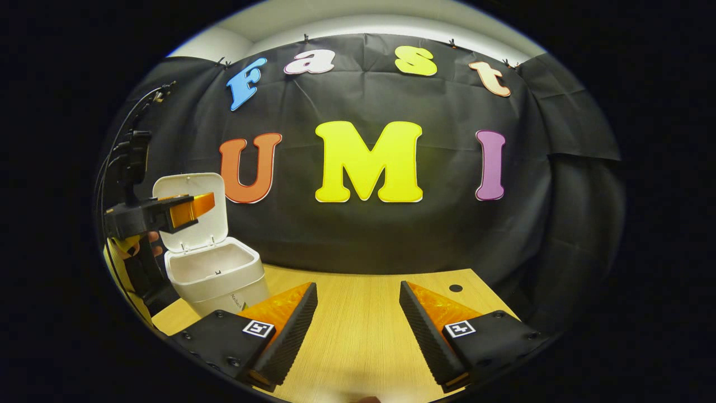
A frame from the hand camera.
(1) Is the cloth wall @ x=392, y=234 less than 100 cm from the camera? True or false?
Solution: true
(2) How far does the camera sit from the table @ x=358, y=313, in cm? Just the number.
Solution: 44.4
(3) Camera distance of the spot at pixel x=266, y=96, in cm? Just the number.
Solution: 54.1
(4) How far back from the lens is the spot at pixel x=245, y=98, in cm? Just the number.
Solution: 54.8
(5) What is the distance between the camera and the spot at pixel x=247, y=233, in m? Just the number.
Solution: 0.619
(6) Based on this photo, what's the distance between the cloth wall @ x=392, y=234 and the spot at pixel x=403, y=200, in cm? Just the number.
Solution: 13.8
